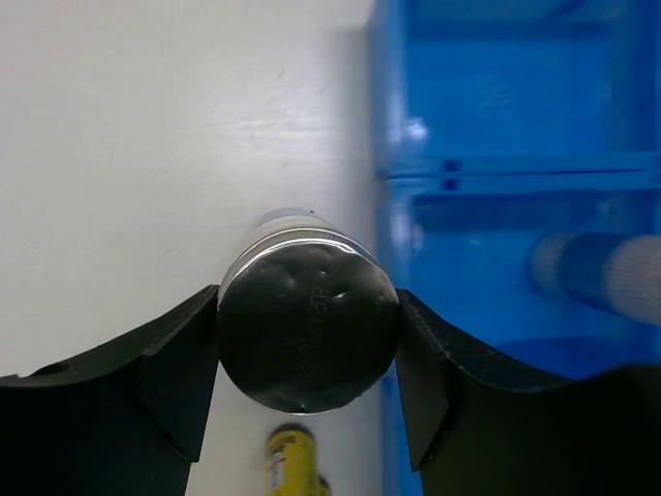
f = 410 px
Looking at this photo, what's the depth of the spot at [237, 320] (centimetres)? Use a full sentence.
Along the camera's viewing axis, the spot at [237, 320] is 12 centimetres out.
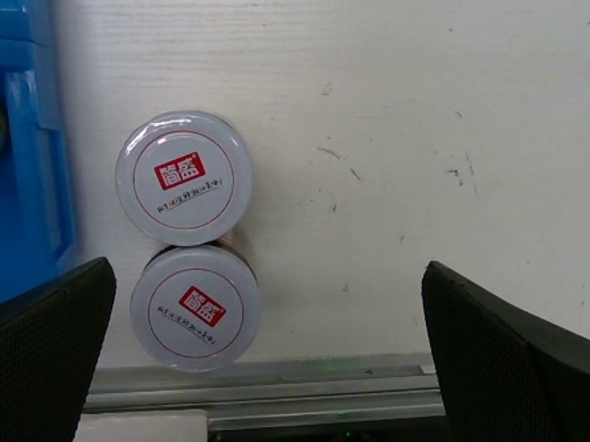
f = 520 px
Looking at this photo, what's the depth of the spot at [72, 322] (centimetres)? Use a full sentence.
Along the camera's viewing axis, the spot at [72, 322] is 12 centimetres out.
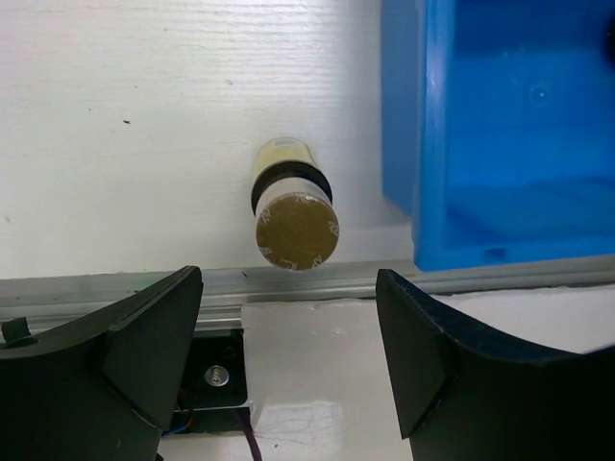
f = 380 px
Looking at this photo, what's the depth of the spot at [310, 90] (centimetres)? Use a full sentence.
Along the camera's viewing axis, the spot at [310, 90] is 25 centimetres out.
